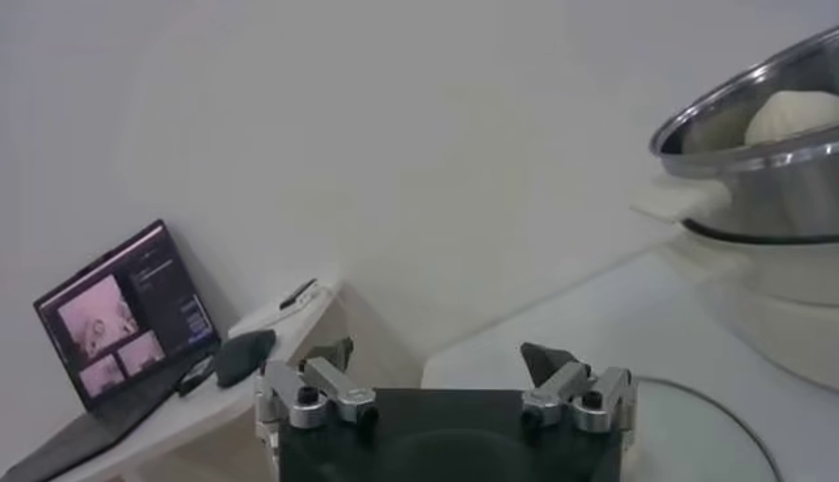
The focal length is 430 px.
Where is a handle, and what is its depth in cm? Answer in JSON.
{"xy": [674, 199], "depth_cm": 33.1}
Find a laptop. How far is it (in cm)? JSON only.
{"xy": [126, 321], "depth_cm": 80.5}
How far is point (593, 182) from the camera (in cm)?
66.4
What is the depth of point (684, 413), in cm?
39.0
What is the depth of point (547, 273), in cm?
71.2
